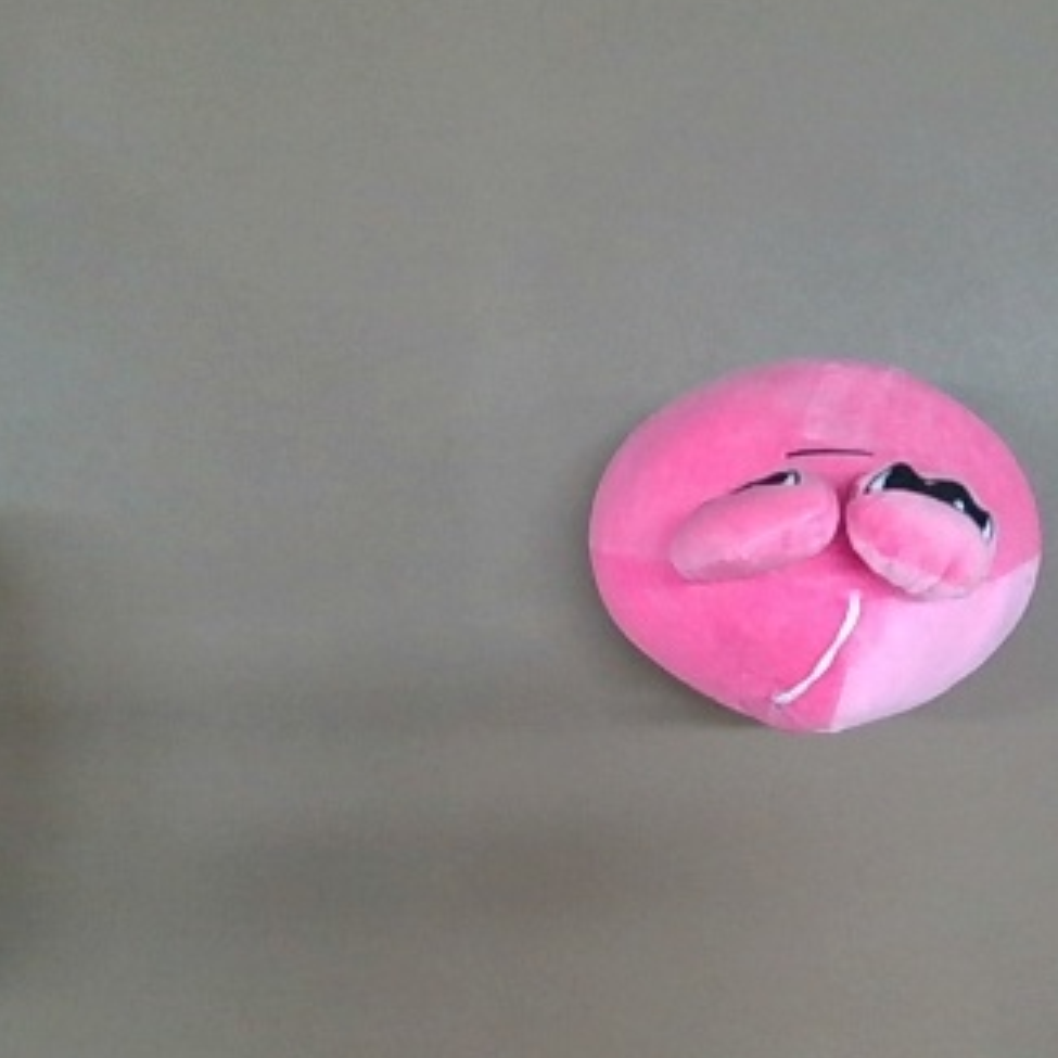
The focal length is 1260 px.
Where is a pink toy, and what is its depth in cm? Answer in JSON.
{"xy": [815, 542], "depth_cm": 43.8}
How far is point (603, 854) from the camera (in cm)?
63.9
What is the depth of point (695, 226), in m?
0.599
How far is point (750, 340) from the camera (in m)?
0.605
